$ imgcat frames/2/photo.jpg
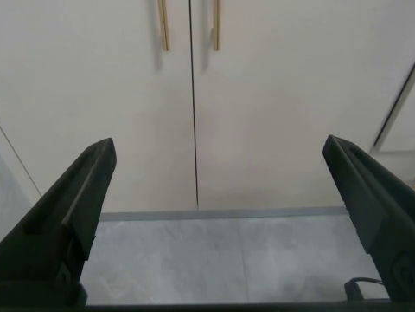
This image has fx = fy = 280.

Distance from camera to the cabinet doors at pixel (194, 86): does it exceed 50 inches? No.
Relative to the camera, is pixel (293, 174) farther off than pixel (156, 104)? Yes.
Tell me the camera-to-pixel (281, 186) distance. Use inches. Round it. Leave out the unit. 29
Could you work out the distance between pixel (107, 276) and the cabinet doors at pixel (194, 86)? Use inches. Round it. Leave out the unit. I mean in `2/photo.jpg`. 22
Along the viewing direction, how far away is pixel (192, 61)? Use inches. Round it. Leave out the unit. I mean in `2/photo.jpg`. 20
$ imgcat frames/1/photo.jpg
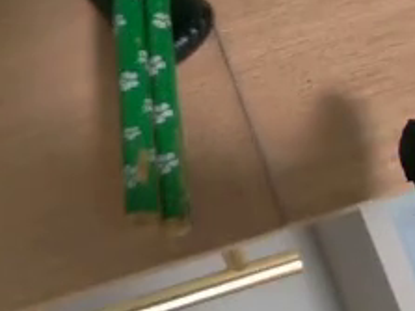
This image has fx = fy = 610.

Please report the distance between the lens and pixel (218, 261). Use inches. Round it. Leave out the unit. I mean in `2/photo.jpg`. 31
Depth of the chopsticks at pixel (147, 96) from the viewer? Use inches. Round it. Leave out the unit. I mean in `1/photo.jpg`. 6
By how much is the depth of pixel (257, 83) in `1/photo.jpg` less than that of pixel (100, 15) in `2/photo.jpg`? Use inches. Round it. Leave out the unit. 11
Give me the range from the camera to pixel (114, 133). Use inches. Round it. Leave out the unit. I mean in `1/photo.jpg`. 7
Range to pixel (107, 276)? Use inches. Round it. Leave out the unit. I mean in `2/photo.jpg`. 30
